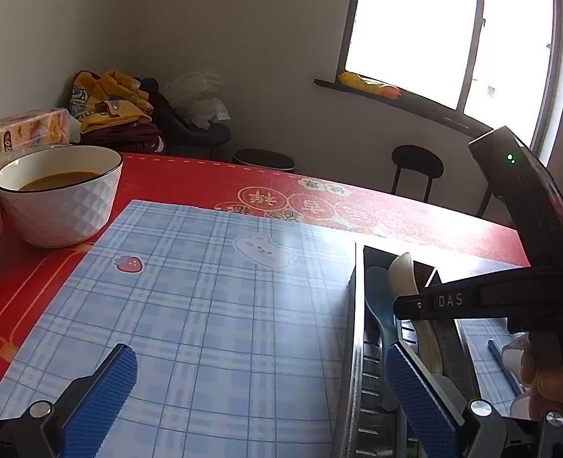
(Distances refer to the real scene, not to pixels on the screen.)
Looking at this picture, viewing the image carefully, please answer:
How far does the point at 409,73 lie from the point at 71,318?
1.554m

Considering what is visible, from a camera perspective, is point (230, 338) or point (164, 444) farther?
point (230, 338)

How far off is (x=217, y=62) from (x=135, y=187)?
0.902 m

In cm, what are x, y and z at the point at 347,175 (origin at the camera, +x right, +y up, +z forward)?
(29.0, 23.4, 131.9)

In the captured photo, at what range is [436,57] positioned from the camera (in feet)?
3.978

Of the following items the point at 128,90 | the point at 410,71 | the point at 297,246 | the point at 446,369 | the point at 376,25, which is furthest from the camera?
the point at 410,71

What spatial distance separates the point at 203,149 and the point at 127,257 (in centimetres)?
93.2

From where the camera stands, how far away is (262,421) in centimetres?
15.6

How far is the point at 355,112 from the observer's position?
3.944 ft

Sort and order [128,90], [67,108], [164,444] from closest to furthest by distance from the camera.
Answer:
[164,444]
[67,108]
[128,90]

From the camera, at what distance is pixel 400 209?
538 mm

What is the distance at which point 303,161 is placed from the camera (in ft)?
4.206

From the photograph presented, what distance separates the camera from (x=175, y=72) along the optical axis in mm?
1071

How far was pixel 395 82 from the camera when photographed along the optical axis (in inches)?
50.32

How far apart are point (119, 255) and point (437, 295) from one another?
0.265 metres

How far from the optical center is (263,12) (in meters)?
0.997

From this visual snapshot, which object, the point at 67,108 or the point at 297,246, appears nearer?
the point at 297,246

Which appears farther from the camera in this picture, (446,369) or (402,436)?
(446,369)

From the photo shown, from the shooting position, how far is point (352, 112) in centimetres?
120.1

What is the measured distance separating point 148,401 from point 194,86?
3.236ft

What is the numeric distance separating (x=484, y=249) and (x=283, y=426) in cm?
49.8

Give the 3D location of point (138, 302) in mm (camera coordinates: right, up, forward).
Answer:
(-112, -57, 219)

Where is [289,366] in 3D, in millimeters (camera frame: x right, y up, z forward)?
(6, -94, 198)
